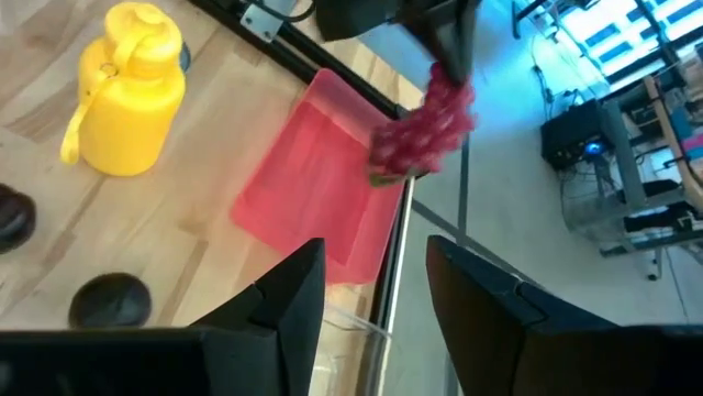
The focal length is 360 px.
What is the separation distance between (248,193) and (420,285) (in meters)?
1.443

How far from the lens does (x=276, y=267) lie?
0.085 m

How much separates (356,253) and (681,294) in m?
4.871

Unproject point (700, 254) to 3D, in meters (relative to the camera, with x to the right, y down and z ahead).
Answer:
(3.634, 0.614, 3.679)

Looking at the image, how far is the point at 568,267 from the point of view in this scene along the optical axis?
107.25 inches

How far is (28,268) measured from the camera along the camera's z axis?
0.297 metres

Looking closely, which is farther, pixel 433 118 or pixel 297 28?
pixel 297 28

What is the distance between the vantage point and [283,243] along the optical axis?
409 millimetres

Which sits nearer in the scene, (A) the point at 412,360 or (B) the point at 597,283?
(A) the point at 412,360

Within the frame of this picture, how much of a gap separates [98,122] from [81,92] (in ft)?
0.088

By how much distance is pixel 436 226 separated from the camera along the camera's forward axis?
1.979 meters

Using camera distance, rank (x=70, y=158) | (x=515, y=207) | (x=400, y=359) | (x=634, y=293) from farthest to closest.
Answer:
(x=634, y=293) → (x=515, y=207) → (x=400, y=359) → (x=70, y=158)

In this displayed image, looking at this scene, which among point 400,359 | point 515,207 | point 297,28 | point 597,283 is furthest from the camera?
point 597,283

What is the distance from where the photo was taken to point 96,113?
27.1 centimetres

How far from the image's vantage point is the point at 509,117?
3129mm

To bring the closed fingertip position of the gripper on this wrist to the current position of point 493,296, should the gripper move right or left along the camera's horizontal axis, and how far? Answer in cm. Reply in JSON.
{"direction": "right", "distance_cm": 1.7}

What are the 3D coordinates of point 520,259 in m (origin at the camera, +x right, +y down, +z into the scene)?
(1.135, 0.423, 2.379)

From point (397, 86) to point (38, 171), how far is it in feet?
1.900

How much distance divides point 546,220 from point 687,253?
2666 millimetres

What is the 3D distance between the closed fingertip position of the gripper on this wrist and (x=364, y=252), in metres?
0.368

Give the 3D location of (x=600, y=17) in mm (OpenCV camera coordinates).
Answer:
(2838, -2019, 4011)

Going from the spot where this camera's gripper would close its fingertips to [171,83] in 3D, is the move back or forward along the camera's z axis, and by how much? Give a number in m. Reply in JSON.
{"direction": "forward", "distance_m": 0.171}

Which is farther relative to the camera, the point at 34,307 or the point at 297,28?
the point at 297,28

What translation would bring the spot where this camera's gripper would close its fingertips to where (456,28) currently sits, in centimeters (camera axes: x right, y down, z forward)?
(7.1, -14.7, 16.4)

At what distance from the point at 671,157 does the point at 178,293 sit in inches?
141.08

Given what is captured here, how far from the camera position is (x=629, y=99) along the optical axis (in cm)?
324.5

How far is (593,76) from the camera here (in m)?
4.189
